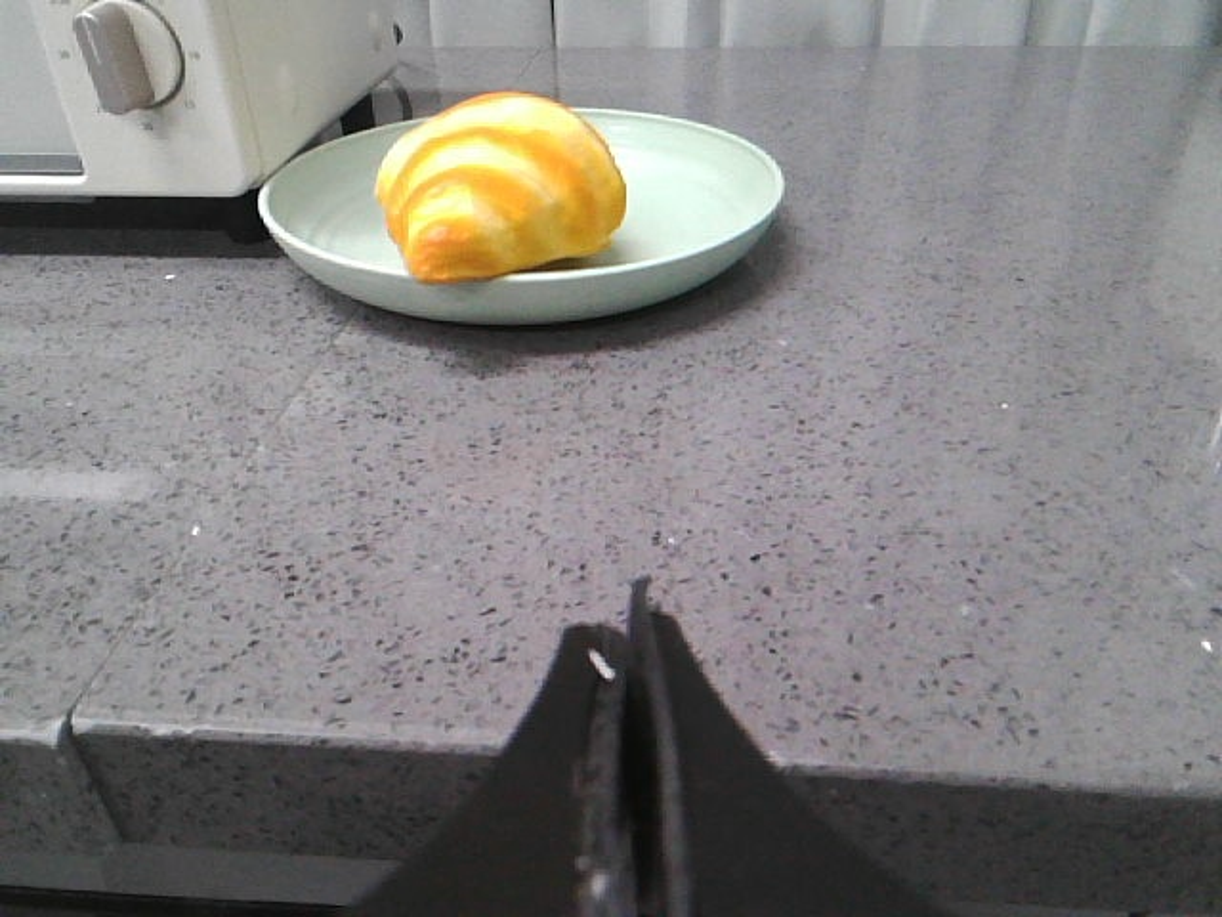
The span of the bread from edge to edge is 8 cm.
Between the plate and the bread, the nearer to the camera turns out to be the bread.
